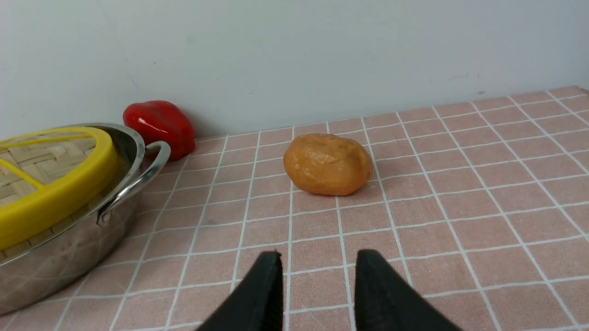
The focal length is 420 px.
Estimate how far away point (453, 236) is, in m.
0.356
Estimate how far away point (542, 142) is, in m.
0.455
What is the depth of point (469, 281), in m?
0.314
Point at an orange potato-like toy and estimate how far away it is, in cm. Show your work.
Pixel: (326, 160)
Edge pixels: (283, 164), (372, 164)
Apparent size = 372 - 283 = 89 px
Real size ~ 9.2 cm
Depth = focal length * real size / apparent size = 420 * 9.2 / 89 = 43.4 cm
